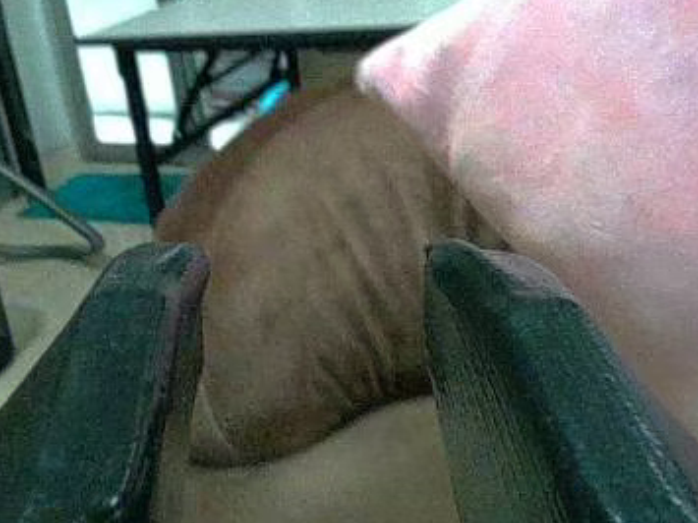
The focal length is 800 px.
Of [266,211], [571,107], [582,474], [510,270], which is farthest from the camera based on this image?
[266,211]

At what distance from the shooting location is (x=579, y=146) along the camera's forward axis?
0.898 ft

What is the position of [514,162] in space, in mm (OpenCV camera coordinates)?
(58, -35, 290)

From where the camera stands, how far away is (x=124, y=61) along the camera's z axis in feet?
3.878

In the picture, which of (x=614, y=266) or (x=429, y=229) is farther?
(x=429, y=229)

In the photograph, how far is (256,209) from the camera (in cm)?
76.1

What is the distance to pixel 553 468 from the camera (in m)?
0.066

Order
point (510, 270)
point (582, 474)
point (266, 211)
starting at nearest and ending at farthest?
point (582, 474) < point (510, 270) < point (266, 211)

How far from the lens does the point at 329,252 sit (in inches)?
31.05

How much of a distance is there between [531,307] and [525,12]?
0.740ft

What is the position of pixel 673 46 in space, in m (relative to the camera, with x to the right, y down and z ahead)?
(0.099, -0.067, 0.254)

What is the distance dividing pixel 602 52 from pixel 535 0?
0.103 feet

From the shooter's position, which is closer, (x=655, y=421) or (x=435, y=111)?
(x=655, y=421)

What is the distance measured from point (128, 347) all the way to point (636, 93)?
228mm

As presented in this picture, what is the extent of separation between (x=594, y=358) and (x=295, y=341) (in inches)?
27.85

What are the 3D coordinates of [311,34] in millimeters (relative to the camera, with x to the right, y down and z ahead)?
(-48, -295, 1024)

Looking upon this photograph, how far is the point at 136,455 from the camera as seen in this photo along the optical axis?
6.1 centimetres

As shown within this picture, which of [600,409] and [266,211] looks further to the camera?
[266,211]

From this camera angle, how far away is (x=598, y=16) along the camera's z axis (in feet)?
0.877

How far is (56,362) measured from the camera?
0.232ft

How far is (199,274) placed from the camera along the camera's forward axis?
0.089 m

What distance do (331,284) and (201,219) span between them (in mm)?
141
